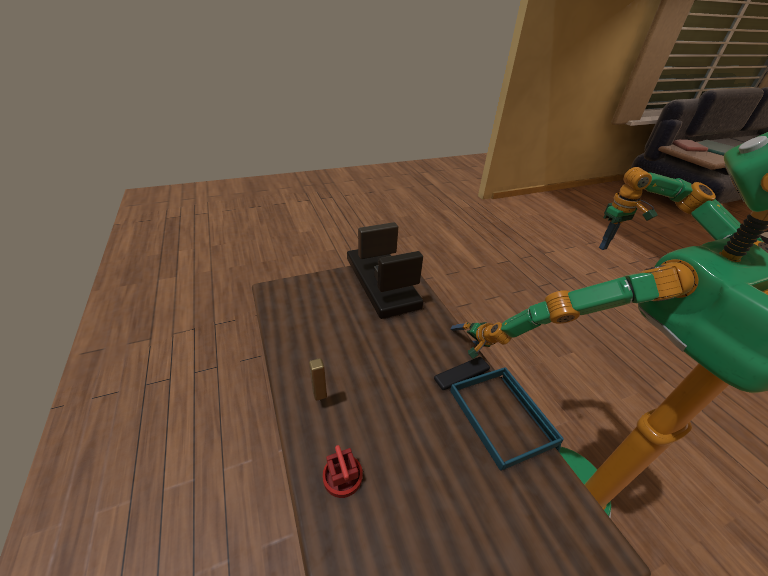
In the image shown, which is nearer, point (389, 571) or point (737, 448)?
point (389, 571)

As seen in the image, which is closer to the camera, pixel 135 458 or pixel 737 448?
pixel 135 458

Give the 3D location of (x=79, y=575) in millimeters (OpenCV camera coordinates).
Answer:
(-1190, 1123, 1419)

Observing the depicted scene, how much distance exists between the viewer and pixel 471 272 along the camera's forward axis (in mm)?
3110

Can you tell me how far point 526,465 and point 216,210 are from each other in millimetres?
3745

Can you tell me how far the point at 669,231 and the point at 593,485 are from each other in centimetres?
361.1

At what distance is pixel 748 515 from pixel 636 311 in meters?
1.437

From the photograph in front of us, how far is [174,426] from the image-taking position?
1913mm

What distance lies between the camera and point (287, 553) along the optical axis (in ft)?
4.933

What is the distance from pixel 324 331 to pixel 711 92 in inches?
197.89

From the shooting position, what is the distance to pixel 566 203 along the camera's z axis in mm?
4274

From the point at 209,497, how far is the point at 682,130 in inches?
218.34

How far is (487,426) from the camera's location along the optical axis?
1031 mm

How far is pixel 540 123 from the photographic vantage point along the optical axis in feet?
12.848

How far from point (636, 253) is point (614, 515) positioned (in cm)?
263.6

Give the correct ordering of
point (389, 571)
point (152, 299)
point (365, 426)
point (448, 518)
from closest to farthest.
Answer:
1. point (389, 571)
2. point (448, 518)
3. point (365, 426)
4. point (152, 299)

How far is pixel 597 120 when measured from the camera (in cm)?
418.6

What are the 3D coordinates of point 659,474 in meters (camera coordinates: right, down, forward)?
(1.385, 0.938, 1.827)

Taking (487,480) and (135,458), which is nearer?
(487,480)

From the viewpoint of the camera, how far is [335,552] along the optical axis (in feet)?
2.572

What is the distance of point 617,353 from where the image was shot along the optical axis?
2454 millimetres

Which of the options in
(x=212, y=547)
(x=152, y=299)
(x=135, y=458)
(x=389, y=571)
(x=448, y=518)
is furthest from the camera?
(x=152, y=299)

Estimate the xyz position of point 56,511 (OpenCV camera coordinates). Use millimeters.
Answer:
(-1429, 976, 1586)
